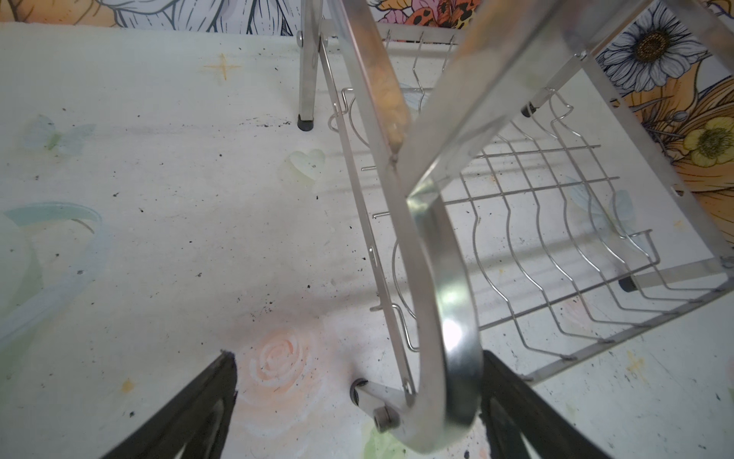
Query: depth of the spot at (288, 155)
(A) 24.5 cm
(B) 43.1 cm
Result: (A)
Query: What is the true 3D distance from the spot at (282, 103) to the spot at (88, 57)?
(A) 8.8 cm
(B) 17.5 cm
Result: (B)
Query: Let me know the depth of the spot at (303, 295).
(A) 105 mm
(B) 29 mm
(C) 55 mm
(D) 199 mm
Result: (D)
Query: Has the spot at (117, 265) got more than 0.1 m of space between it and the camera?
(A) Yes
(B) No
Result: (A)
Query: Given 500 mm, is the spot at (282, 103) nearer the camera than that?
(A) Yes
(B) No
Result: (A)
